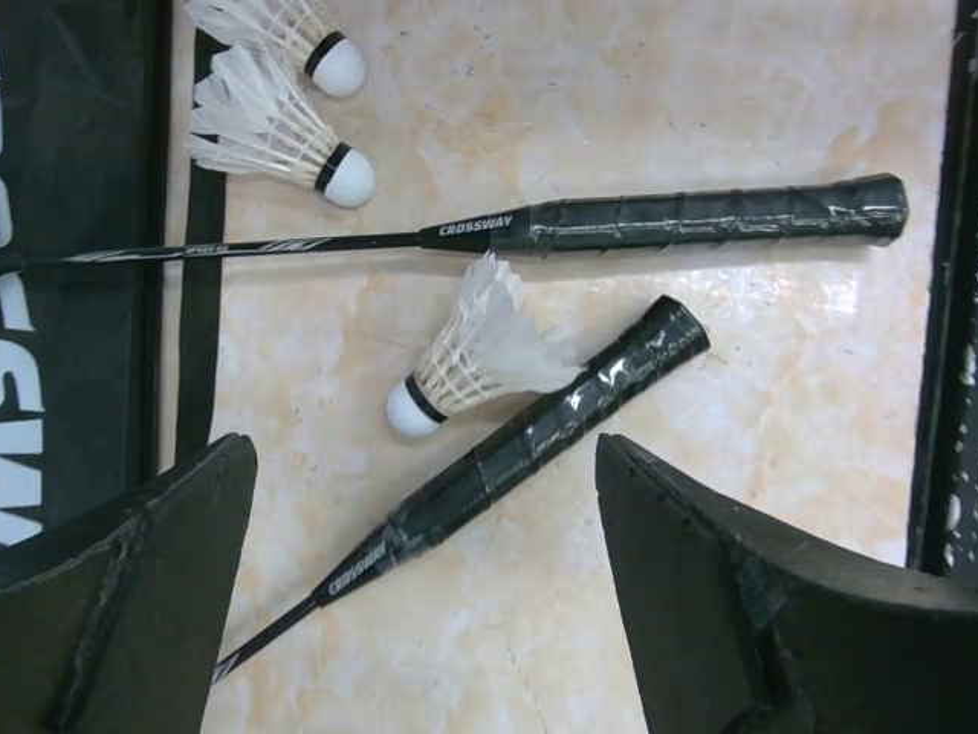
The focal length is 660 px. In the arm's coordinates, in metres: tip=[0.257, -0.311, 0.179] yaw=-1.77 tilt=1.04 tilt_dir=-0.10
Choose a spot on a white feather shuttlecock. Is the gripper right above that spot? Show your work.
White feather shuttlecock: at (491, 358)
Where the gripper would land: (474, 464)
Gap right in the picture ≈ 0.009 m
Gap up in the picture ≈ 0.042 m
Picture right, in the arm's axes = (cos(yaw), sin(yaw)) = (cos(-1.77), sin(-1.77)) = (-0.198, -0.980)
Picture up, in the arm's axes = (-sin(yaw), cos(yaw)) = (0.980, -0.198)
Move = gap right * picture right + gap up * picture up = 0.009 * (-0.198, -0.980) + 0.042 * (0.980, -0.198) = (0.039, -0.017) m
New position = tip + move = (0.257, -0.311) + (0.039, -0.017) = (0.296, -0.328) m
Distance to move = sqrt(0.039^2 + (-0.017)^2) = 0.043 m
Lined up (within 0.02 m)? 0.043 >= 0.02, so no
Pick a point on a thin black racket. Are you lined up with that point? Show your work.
Thin black racket: at (662, 340)
Where the gripper would land: (474, 464)
Gap right in the picture ≈ 0.080 m
Gap up in the picture ≈ 0.052 m
Picture right, in the arm's axes = (cos(yaw), sin(yaw)) = (cos(-1.77), sin(-1.77)) = (-0.198, -0.980)
Picture up, in the arm's axes = (-sin(yaw), cos(yaw)) = (0.980, -0.198)
Move = gap right * picture right + gap up * picture up = 0.080 * (-0.198, -0.980) + 0.052 * (0.980, -0.198) = (0.035, -0.089) m
New position = tip + move = (0.257, -0.311) + (0.035, -0.089) = (0.292, -0.400) m
Distance to move = sqrt(0.035^2 + (-0.089)^2) = 0.096 m
Lined up (within 0.02 m)? 0.096 >= 0.02, so no
